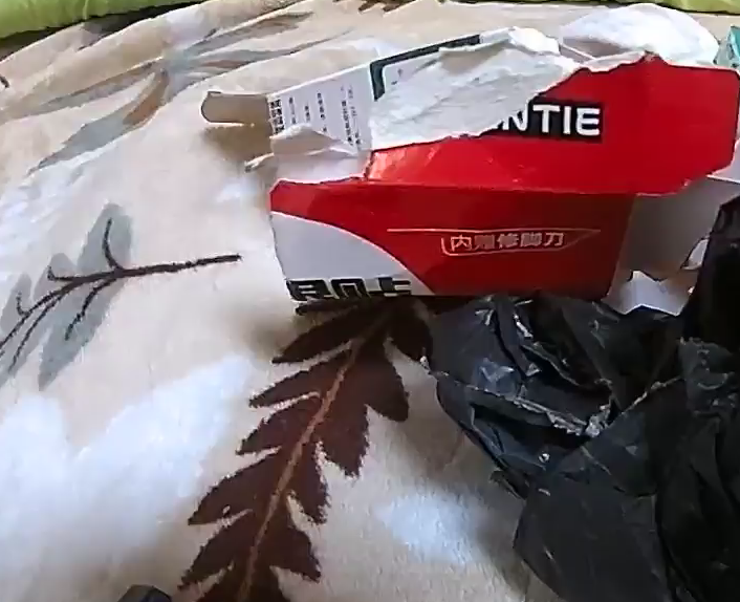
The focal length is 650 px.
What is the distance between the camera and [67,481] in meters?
0.125

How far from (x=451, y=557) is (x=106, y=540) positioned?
0.222ft

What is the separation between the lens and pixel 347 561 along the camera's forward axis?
0.106 meters

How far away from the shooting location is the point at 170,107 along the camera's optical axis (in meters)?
0.221

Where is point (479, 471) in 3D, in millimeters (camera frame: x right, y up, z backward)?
(21, -32, -117)

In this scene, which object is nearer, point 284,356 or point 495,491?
point 495,491

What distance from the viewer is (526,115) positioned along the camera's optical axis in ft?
0.366

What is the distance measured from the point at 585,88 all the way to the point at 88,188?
164 millimetres

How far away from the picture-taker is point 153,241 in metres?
0.174

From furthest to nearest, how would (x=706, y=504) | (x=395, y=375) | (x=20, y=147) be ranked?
(x=20, y=147)
(x=395, y=375)
(x=706, y=504)

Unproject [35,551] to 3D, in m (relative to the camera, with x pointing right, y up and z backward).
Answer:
(-0.071, -0.048, -0.113)

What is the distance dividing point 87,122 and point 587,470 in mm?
285

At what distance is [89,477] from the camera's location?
12.5 cm

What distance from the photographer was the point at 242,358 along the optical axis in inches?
5.70

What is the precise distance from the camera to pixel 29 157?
0.267m

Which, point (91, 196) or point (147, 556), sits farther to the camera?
point (91, 196)

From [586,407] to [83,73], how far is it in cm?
34.8

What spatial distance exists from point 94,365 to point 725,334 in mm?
137

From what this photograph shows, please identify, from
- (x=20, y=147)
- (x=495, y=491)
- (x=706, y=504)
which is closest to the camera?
(x=706, y=504)

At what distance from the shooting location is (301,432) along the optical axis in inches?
5.08

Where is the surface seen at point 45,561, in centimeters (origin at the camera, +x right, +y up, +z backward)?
(-6.8, -4.9, -11.1)

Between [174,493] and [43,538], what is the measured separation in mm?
32

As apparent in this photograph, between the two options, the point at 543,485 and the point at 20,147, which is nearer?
the point at 543,485
